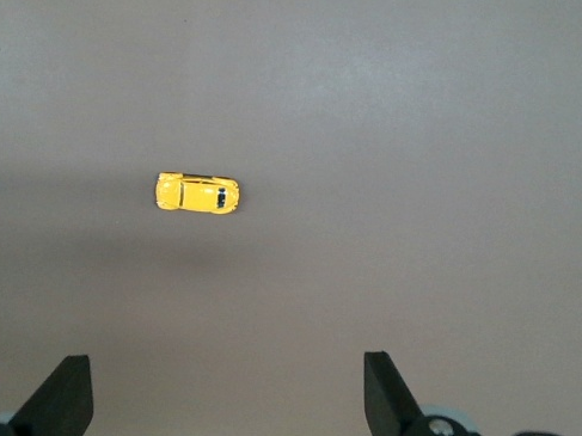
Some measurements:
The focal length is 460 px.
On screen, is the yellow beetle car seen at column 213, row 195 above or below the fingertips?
above

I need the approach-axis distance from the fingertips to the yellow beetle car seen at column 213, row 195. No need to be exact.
about 16 inches

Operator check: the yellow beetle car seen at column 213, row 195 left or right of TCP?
left

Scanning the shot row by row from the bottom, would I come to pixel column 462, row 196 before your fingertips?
no

